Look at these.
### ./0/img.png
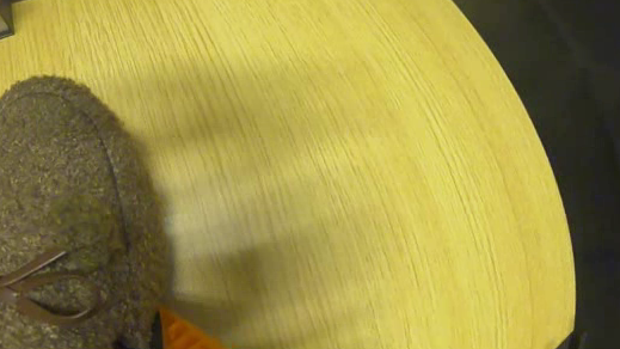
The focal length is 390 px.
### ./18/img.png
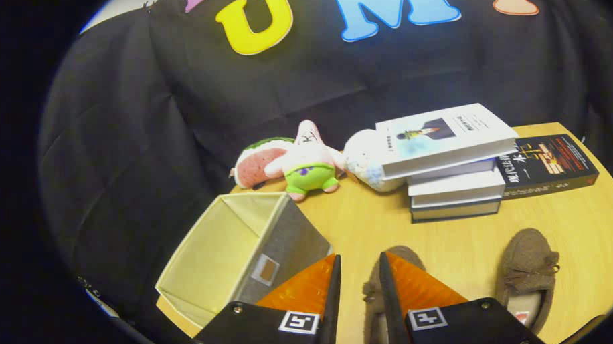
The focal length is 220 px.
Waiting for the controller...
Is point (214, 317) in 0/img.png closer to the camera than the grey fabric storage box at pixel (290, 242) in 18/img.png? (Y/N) Y
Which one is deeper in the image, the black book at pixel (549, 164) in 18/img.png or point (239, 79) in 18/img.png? point (239, 79) in 18/img.png
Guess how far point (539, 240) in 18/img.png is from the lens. approximately 14.8 cm
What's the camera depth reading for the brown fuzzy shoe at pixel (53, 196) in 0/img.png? approximately 10.3 cm
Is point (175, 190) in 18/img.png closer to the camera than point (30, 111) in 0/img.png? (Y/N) N
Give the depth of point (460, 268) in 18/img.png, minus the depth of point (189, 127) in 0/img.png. 4.0 cm
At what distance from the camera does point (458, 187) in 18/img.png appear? approximately 29.4 cm
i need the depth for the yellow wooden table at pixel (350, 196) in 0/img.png approximately 22.1 cm
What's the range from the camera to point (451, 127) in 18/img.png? approximately 33.3 cm
